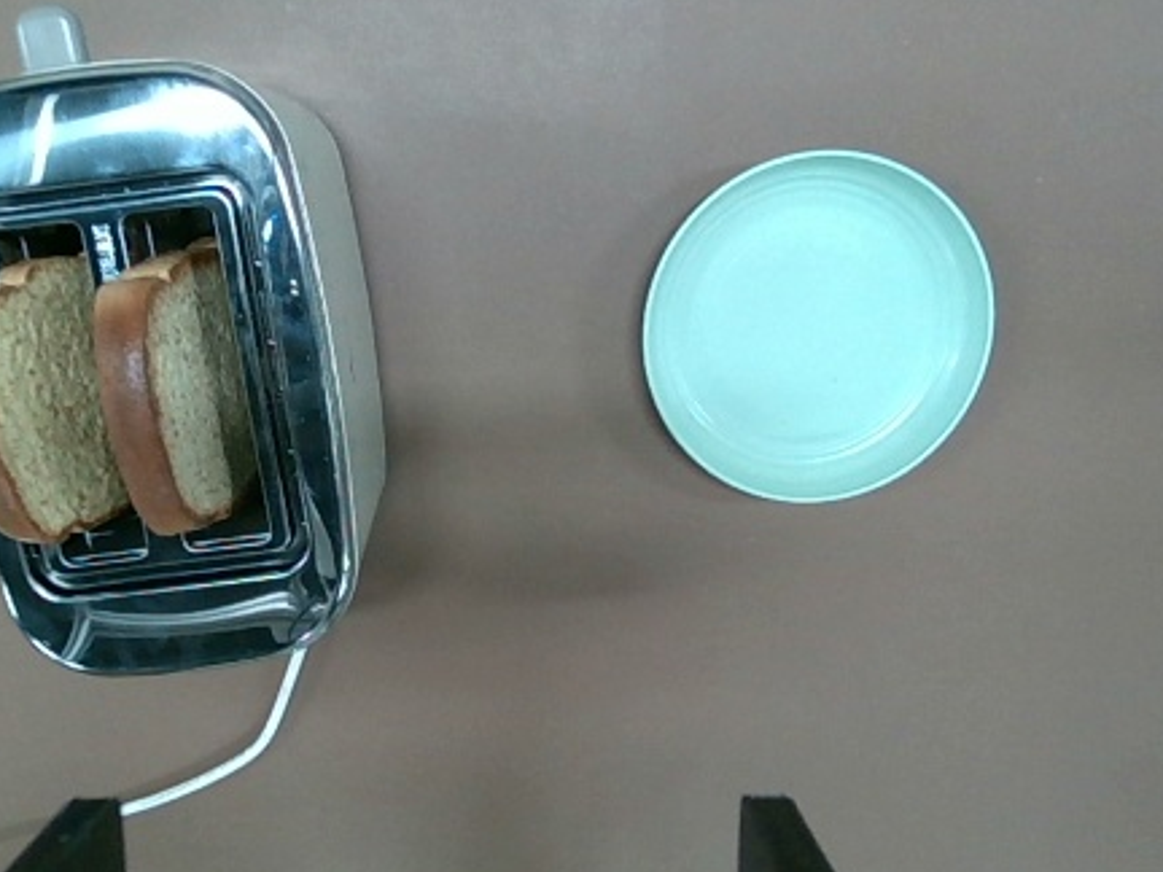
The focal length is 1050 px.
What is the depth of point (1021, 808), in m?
0.684
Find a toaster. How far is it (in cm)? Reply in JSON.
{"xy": [111, 162], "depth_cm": 39.4}
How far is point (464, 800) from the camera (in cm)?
67.2
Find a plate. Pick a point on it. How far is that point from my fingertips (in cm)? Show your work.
Where the fingertips would meet: at (435, 817), depth ≈ 16.4 cm
Plate: at (819, 318), depth ≈ 59.8 cm
Ahead = object depth - fingertip depth = 59.8 - 16.4 = 43.4 cm
Right of the fingertips ≈ 19.3 cm
Down from the fingertips ≈ -12.2 cm
Straight-line distance = √(ahead² + right² + down²) = √(43.4² + 19.3² + (-12.2)²) = 49.0 cm
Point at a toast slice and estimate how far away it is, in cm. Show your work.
Pixel: (17, 337)
Opposite edges: (9, 266), (54, 540)
Size in the image = √((54 - 9)² + (540 - 266)²) = 278 px
Real size ≈ 10.6 cm
Depth = focal length × real size / size in the image = 1050 × 10.6 / 278 = 40.0 cm
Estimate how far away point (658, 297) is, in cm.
58.3
